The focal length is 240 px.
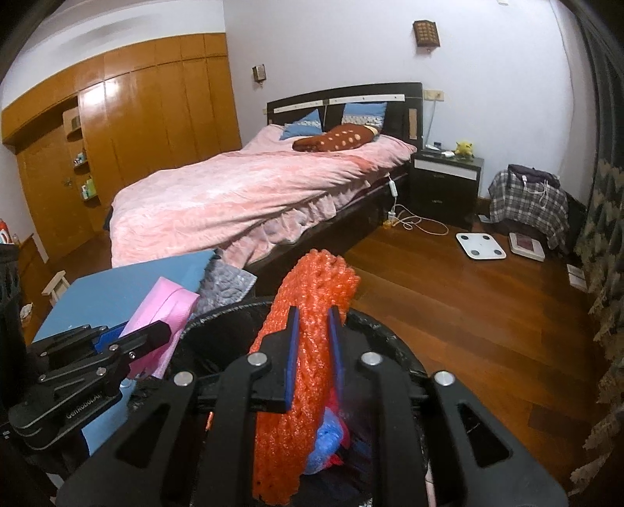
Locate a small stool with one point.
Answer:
(56, 282)

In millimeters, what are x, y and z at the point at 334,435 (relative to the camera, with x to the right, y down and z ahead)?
(28, 242, 254)

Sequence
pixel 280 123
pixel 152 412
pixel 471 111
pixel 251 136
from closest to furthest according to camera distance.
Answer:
pixel 152 412, pixel 471 111, pixel 280 123, pixel 251 136

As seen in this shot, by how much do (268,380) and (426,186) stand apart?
5.619ft

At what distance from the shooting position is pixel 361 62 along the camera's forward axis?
159.6cm

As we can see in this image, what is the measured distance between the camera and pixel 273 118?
101.76 inches

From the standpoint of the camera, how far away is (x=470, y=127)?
1.317m

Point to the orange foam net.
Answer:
(307,351)

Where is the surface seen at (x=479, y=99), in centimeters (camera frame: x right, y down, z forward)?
(122.3, -114.4, 113.9)

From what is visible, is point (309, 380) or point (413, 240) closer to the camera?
point (309, 380)

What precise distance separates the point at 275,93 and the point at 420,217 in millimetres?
2280

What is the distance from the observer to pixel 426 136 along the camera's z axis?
1605 mm

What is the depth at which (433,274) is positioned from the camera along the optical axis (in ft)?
3.624

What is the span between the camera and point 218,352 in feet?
1.080

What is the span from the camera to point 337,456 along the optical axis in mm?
235

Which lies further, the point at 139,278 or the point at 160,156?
the point at 160,156

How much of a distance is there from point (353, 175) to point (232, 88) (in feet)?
10.151

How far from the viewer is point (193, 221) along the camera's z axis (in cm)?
75.4

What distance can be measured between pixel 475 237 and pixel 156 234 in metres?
1.715
